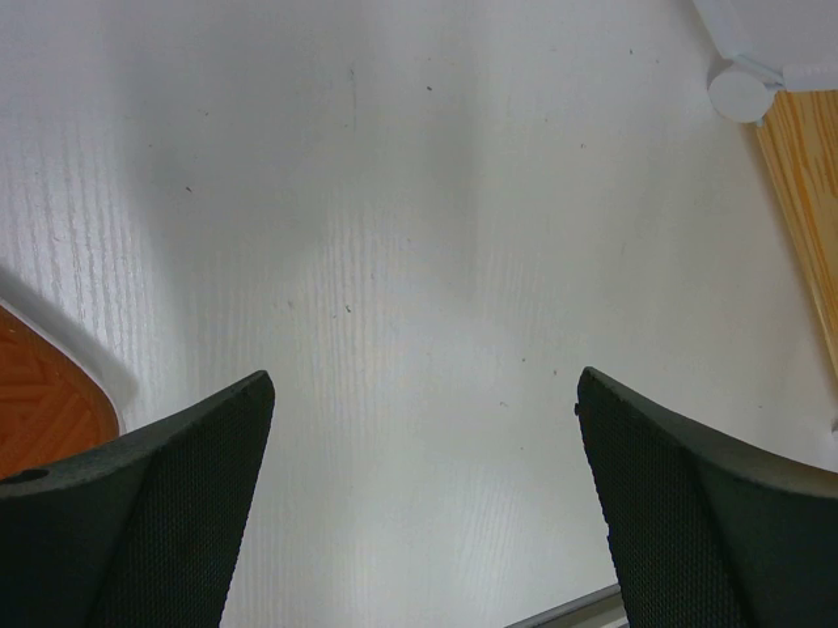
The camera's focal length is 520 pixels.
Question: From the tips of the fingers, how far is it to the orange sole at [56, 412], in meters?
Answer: 0.135 m from the fingertips.

